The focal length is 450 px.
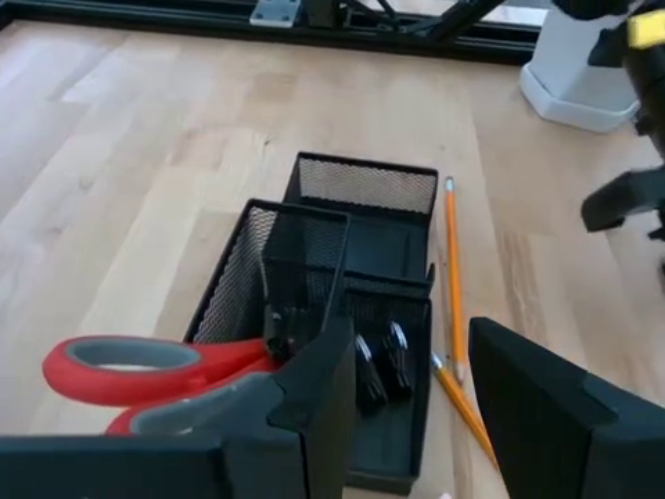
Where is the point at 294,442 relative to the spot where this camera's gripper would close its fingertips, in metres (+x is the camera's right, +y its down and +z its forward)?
(-0.024, 0.004, -0.053)

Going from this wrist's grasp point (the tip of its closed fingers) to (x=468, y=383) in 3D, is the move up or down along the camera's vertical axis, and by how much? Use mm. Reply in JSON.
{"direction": "down", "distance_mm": 62}

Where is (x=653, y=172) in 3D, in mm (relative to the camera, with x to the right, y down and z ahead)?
(169, -41, 222)

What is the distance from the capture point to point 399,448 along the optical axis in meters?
0.242

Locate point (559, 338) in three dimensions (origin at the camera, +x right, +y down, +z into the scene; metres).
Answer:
(0.152, 0.060, 0.288)

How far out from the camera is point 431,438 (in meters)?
0.248

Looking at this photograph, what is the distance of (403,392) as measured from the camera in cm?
25.9

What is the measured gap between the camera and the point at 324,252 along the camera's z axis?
234 millimetres

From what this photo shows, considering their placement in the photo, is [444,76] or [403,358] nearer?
[403,358]

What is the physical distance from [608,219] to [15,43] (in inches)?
23.89

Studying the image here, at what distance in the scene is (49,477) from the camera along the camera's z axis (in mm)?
37

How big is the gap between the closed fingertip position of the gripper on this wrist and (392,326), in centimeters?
15.7

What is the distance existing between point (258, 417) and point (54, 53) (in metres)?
0.576

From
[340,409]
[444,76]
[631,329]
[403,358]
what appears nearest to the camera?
[340,409]

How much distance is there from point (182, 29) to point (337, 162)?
1.099 ft

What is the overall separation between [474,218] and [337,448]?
30.9cm

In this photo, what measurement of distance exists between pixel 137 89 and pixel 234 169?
0.531ft

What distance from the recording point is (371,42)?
0.523 m

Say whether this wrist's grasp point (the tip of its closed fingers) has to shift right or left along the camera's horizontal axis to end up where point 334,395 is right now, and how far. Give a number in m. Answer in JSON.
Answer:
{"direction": "left", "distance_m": 0.018}

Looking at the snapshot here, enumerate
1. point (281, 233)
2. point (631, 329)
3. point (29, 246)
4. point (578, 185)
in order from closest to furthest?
point (281, 233), point (631, 329), point (29, 246), point (578, 185)

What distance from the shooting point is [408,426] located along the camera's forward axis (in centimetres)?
24.9

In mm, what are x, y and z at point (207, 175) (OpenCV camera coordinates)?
(-104, -62, 385)

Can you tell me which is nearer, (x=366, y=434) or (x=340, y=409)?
(x=340, y=409)

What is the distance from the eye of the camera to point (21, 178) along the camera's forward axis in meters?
0.379

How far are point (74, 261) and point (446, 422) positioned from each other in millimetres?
272

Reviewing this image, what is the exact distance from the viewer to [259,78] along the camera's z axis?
48.5 cm

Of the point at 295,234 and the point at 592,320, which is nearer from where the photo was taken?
the point at 295,234
